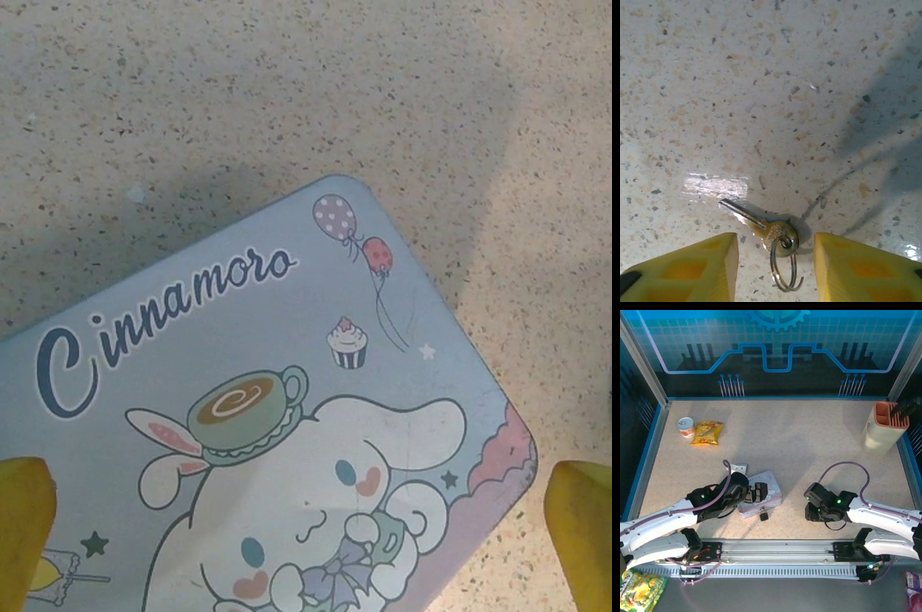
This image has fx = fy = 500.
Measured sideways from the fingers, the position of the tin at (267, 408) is 0.4 inches left.
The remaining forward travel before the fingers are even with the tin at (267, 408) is 1.8 inches.
